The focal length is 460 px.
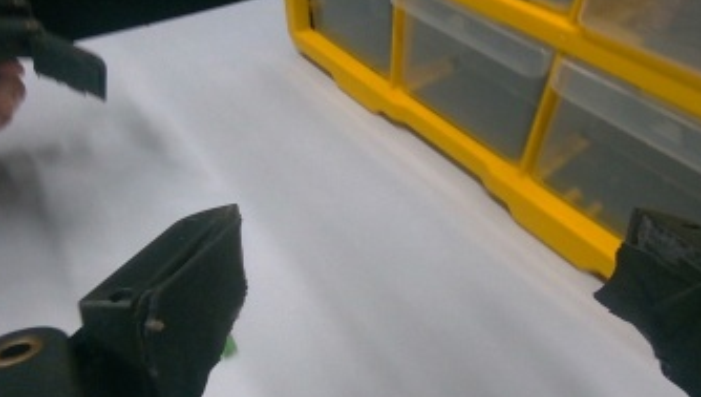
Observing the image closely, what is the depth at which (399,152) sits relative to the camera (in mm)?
325

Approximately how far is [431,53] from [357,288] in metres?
0.158

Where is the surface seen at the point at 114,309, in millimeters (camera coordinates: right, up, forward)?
(-31, -15, 63)

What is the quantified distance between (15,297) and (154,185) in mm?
96

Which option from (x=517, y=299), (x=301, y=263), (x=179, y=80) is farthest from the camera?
(x=179, y=80)

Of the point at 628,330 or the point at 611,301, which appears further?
the point at 628,330

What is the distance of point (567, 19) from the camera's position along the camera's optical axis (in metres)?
0.205

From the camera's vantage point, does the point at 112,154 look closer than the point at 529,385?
No

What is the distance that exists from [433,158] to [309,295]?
135mm

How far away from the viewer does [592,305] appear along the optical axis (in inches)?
9.20

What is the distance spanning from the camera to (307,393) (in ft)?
0.686

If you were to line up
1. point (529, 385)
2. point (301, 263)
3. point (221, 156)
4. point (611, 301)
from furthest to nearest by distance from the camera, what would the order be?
point (221, 156), point (301, 263), point (529, 385), point (611, 301)

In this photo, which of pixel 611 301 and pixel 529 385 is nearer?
pixel 611 301

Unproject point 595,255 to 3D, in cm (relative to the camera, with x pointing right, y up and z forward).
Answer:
(13.1, -3.0, 23.4)

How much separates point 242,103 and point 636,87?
27.9cm

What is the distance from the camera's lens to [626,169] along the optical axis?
0.212 metres

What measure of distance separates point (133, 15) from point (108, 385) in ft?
1.666

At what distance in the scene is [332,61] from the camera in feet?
1.222

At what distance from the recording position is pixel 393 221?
11.02 inches

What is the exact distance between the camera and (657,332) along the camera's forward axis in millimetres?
79

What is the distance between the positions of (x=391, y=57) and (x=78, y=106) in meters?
0.248

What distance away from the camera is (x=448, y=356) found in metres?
0.218

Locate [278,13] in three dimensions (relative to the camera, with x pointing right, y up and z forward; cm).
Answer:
(-7.4, 19.2, 48.1)
